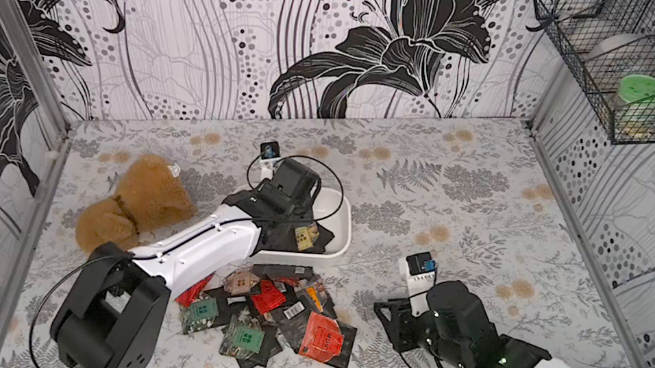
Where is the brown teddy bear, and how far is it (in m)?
(151, 194), 0.969 m
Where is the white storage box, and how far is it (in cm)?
(331, 207), 107.7 cm
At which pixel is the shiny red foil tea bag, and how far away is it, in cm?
(192, 292), 93.1 cm
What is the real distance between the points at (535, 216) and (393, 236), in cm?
31.4
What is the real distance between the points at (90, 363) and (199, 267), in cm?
14.8
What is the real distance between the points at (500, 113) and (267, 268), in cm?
73.9
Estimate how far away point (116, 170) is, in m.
1.151
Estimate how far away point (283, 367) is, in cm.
86.6
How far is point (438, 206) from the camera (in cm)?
108.5
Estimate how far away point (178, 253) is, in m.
0.544
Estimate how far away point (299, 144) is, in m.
1.201
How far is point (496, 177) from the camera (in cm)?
113.7
